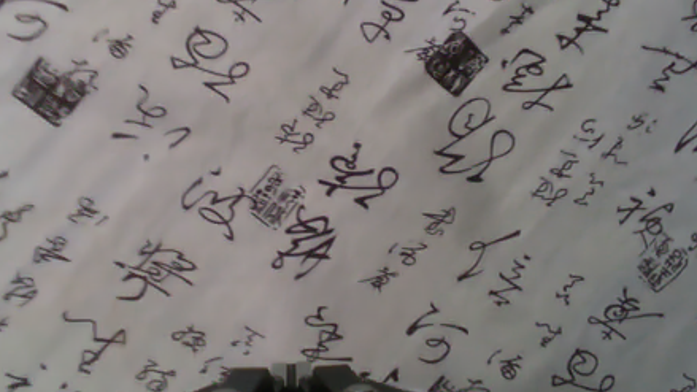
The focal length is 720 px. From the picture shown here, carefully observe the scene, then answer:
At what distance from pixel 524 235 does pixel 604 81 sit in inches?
3.97

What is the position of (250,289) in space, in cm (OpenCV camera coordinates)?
(-5.7, 5.4, 41.4)

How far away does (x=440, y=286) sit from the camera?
1.419 feet

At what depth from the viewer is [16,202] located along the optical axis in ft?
1.264

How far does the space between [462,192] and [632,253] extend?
11.4 cm

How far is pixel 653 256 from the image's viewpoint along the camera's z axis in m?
0.452

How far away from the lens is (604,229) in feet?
1.456

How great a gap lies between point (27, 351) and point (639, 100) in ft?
1.255

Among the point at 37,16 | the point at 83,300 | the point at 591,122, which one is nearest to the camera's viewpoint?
the point at 37,16

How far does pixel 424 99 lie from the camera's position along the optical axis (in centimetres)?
41.2

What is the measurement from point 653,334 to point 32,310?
37.2 cm

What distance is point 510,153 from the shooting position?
0.427 m

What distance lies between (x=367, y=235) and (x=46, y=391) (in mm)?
205

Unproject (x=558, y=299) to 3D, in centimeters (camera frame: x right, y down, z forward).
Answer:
(12.7, 6.2, 44.6)

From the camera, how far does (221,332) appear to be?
0.416m

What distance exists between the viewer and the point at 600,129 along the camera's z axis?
433 mm

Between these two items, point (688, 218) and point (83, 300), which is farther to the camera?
point (688, 218)

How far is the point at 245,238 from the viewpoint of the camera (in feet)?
1.340

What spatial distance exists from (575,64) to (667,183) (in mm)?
94

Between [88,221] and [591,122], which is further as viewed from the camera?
[591,122]

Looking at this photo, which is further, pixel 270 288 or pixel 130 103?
pixel 270 288

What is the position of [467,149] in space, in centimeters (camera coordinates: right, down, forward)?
(6.9, -2.7, 42.2)

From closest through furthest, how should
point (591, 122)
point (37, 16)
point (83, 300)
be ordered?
point (37, 16)
point (83, 300)
point (591, 122)
